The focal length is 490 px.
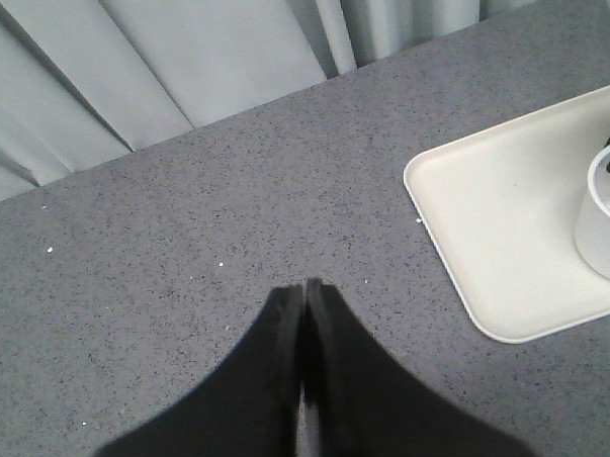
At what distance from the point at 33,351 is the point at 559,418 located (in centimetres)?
49.9

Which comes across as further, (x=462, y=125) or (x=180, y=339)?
(x=462, y=125)

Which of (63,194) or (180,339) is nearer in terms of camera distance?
(180,339)

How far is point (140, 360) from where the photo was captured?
496mm

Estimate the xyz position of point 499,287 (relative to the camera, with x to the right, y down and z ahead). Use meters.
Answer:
(0.170, 0.051, 0.440)

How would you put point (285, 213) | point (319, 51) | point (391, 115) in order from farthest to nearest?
point (319, 51) > point (391, 115) > point (285, 213)

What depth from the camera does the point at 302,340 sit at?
0.350 feet

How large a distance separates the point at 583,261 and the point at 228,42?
17.24 inches

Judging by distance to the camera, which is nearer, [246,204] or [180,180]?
[246,204]

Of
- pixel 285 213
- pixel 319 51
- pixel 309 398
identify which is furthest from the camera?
pixel 319 51

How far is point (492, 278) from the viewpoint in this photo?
44.7cm

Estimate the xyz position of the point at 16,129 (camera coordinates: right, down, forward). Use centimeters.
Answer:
(-35.0, -12.0, 60.1)

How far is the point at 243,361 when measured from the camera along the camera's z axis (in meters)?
0.08

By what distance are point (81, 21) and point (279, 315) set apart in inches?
20.28

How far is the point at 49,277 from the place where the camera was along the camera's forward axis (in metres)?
0.58

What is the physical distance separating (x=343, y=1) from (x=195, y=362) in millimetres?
448

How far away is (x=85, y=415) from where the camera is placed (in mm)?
479

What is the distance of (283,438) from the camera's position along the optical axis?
0.07 meters

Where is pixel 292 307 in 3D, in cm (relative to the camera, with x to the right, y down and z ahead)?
(-0.3, 1.6, 10.4)

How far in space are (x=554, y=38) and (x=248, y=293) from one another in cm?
46.4

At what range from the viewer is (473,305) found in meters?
0.44

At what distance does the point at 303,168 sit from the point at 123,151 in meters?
0.26

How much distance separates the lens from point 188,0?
53.1 cm
